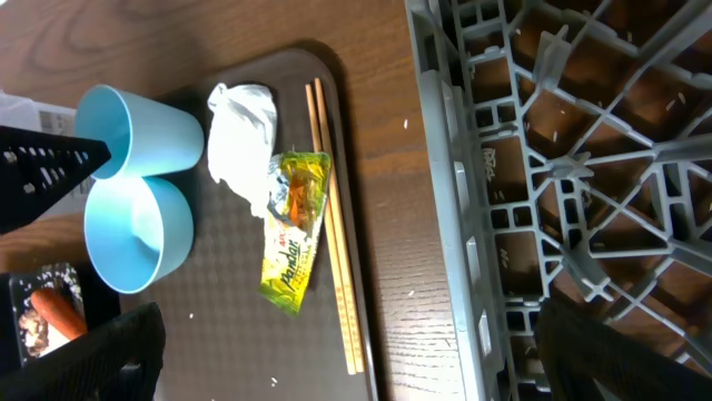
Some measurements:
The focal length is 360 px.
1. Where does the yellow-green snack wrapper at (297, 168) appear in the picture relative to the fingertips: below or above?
above
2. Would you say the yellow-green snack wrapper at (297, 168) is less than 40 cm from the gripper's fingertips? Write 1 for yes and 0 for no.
1
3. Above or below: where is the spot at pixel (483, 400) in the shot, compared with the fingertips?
below
